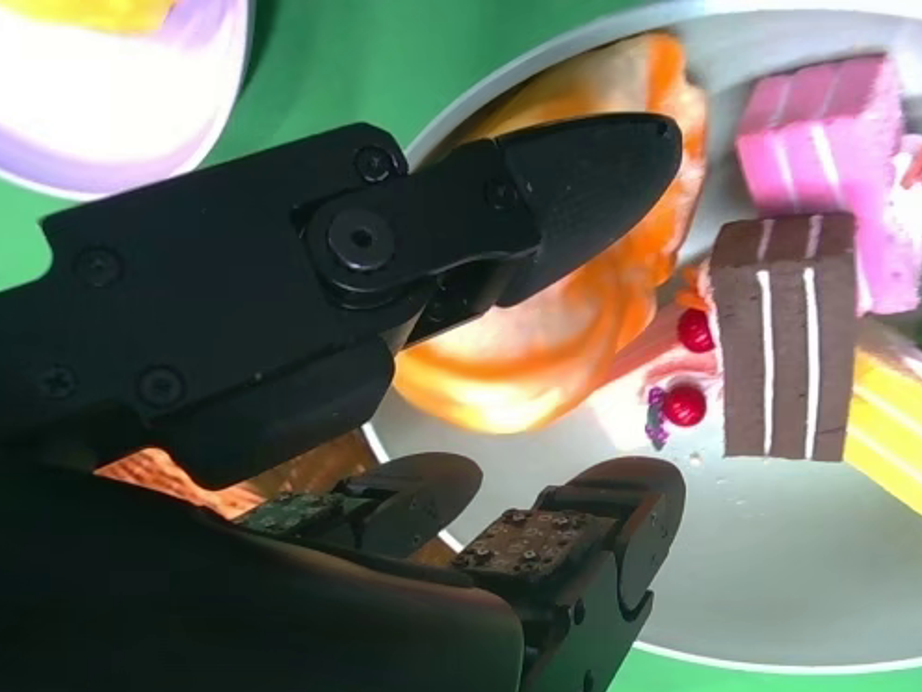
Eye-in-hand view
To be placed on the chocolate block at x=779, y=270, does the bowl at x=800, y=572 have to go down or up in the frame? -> up
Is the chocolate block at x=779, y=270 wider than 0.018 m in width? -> yes
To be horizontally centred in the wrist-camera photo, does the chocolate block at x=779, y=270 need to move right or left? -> left
